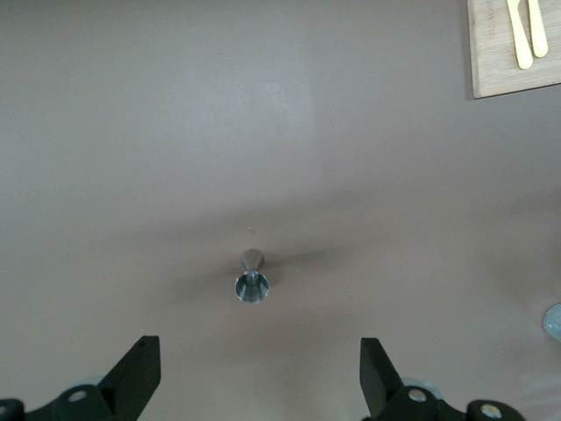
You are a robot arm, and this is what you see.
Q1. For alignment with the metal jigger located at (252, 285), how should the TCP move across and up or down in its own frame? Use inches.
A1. You'd move 1.5in left and 2.8in down.

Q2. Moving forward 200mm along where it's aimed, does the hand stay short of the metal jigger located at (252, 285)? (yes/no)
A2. yes

